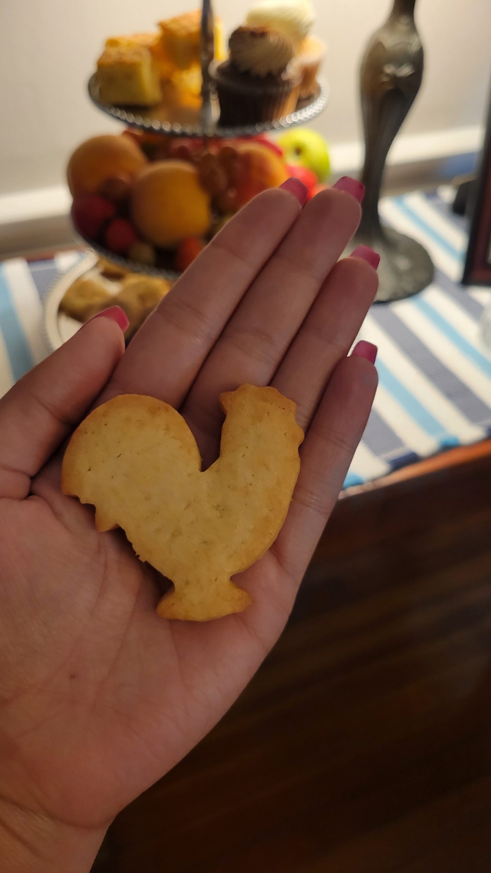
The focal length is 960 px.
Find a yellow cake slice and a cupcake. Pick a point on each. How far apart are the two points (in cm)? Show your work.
Yellow cake slice: pixel (149, 44), depth ≈ 68.4 cm
Cupcake: pixel (257, 78), depth ≈ 66.1 cm
Gap across the image ≈ 8.3 cm
Depth gap = 68.4 - 66.1 = 2.3 cm
Total distance = √(gap across the image² + depth gap²) = √(8.3² + 2.3²) = 8.6 cm
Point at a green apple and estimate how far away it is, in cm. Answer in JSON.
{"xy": [307, 150], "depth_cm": 81.1}
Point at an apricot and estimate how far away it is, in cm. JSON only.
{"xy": [169, 203], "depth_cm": 66.5}
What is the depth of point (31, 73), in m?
0.798
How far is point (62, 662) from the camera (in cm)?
49.9
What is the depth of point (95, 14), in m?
0.782
